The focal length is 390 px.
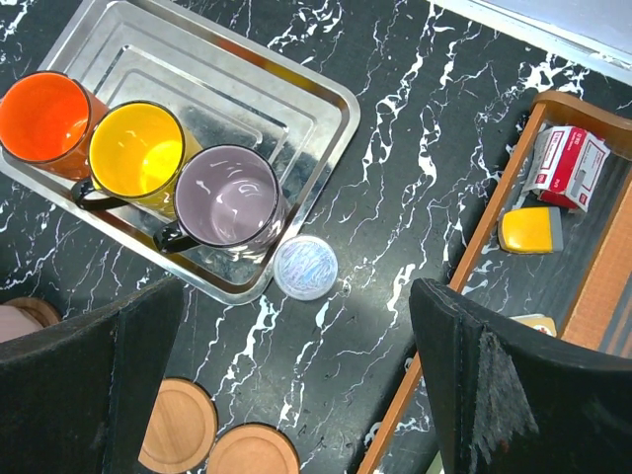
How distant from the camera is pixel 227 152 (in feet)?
1.09

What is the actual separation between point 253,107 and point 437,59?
20.8 cm

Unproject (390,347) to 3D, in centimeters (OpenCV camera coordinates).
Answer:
(7.3, 10.5, 38.5)

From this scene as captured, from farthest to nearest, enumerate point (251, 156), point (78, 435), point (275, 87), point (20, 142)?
1. point (275, 87)
2. point (20, 142)
3. point (251, 156)
4. point (78, 435)

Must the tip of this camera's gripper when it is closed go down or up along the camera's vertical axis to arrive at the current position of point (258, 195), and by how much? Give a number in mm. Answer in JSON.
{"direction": "up", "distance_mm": 64}

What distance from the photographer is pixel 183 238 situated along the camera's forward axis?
0.34 meters

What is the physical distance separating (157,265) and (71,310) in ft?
0.34

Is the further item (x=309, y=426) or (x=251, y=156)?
(x=309, y=426)

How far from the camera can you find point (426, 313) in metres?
0.13

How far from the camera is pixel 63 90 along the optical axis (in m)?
0.36

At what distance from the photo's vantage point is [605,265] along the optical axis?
0.754ft

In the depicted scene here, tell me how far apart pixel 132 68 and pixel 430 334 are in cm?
45.7

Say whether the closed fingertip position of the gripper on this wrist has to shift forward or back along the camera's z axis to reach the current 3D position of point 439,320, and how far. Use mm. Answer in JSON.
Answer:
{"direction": "back", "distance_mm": 32}

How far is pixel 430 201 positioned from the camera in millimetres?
401

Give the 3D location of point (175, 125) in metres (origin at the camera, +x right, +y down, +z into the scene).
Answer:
(-0.128, -0.104, 0.350)

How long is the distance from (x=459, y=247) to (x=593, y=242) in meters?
0.13

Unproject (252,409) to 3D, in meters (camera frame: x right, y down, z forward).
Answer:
(-0.064, 0.167, 0.383)

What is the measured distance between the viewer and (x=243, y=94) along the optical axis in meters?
0.43

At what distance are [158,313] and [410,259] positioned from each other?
308 millimetres

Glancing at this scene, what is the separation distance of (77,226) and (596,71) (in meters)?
0.58

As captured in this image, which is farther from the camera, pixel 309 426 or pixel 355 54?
pixel 355 54

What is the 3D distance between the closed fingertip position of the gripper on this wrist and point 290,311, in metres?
0.25

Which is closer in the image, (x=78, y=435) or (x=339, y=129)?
(x=78, y=435)

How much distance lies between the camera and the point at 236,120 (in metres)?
0.42

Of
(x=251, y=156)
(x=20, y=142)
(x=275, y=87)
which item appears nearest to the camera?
(x=251, y=156)

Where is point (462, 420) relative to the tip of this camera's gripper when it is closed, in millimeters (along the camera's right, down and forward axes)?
(46, 30, -49)

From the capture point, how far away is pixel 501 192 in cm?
36.9
